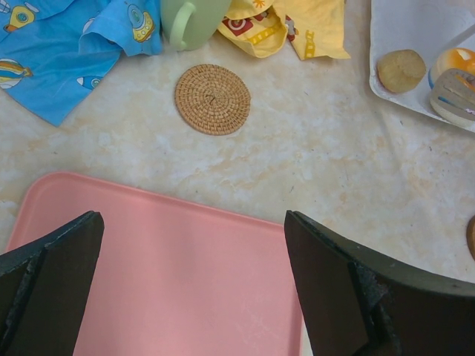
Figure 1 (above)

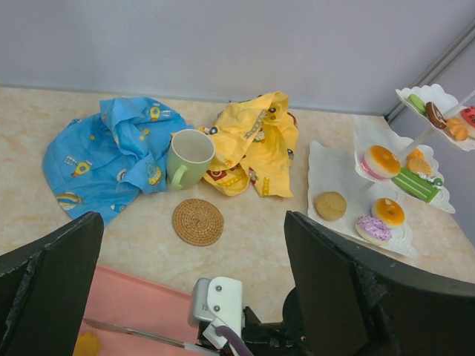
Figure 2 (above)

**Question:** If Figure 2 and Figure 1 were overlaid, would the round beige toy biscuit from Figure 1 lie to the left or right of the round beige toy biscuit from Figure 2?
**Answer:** Right.

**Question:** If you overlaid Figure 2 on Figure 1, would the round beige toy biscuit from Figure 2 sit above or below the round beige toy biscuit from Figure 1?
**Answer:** Below.

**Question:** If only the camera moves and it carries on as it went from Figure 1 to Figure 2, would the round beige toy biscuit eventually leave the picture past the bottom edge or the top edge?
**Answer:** The bottom edge.

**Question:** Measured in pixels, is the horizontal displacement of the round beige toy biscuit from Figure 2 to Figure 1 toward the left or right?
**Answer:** Right.

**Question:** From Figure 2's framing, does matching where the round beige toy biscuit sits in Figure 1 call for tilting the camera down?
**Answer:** Yes.

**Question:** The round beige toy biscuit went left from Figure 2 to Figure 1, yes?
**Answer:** No.

